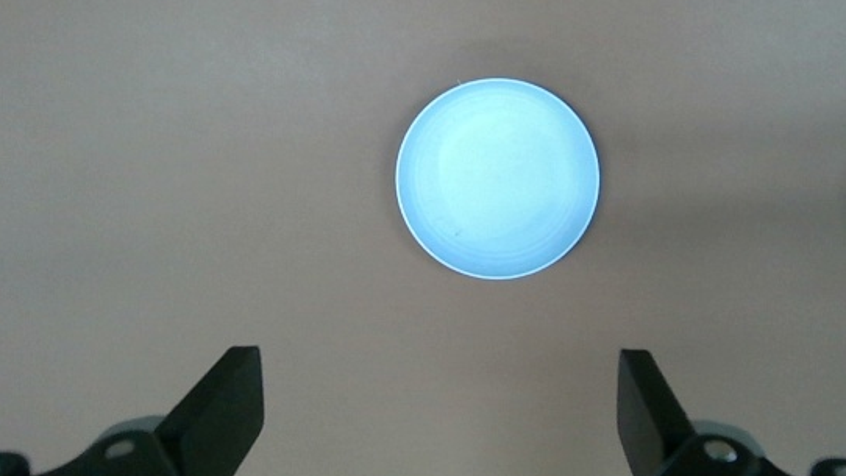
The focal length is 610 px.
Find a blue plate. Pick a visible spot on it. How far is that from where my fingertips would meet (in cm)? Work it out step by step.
Where the fingertips would meet: pixel (439, 385), depth ~ 16.4 cm
Blue plate: pixel (498, 180), depth ~ 60.8 cm
Forward = object depth - fingertip depth = 60.8 - 16.4 = 44.4 cm
Right of the fingertips ~ 3.1 cm
Down from the fingertips ~ -3.9 cm
Straight-line distance = sqrt(forward**2 + right**2 + down**2) = sqrt(44.4**2 + 3.1**2 + (-3.9)**2) = 44.7 cm
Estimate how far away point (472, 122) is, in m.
0.603
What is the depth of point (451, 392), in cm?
64.0
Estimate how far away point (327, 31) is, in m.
0.606
